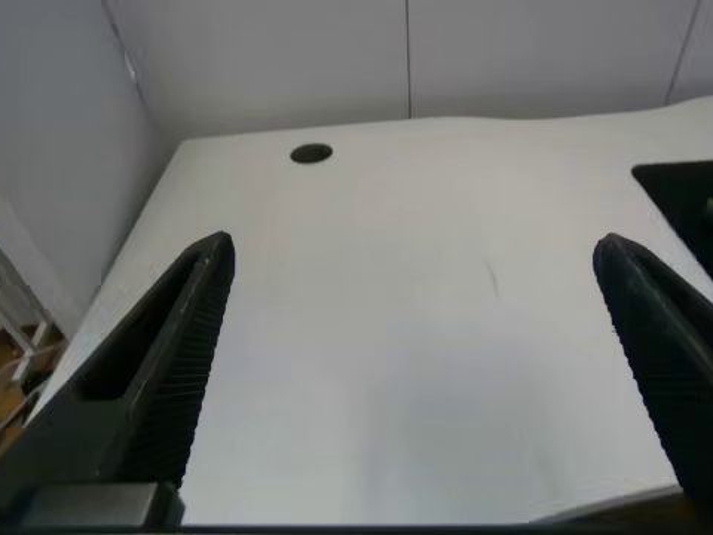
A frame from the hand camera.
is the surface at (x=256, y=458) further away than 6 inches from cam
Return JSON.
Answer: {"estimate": true}
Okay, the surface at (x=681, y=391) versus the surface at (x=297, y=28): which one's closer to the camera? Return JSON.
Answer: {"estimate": "surface at (x=681, y=391)"}
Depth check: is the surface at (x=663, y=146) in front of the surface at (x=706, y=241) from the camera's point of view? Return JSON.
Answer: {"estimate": false}
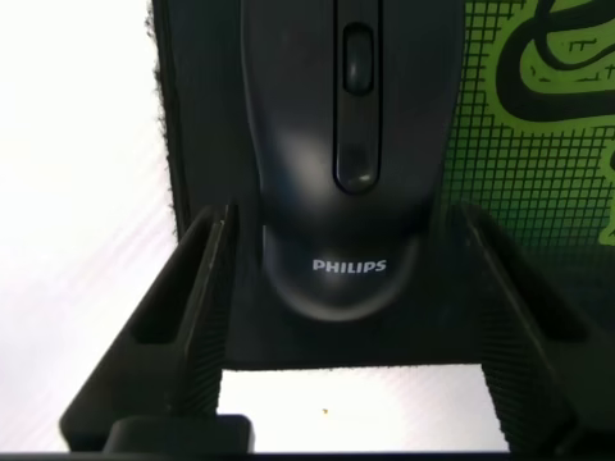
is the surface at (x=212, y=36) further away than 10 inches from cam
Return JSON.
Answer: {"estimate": false}
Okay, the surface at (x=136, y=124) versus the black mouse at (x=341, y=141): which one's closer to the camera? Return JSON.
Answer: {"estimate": "black mouse at (x=341, y=141)"}
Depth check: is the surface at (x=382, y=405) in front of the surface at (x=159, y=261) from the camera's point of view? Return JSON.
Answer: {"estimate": false}
